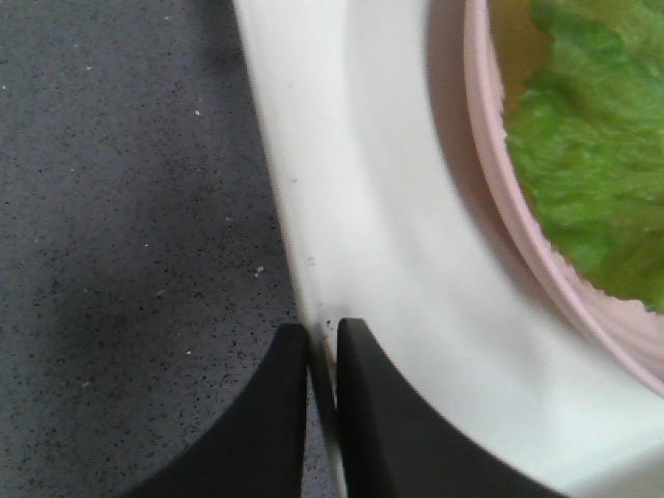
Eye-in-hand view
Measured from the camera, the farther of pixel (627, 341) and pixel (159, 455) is pixel (159, 455).
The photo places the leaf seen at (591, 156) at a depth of 13.2 cm.
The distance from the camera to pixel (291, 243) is 15.0 cm.
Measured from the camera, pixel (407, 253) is 15.1 cm away.
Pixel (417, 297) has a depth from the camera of 14.9 cm.
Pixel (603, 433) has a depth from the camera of 15.2 cm.
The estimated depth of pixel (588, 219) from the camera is 13.4 cm.
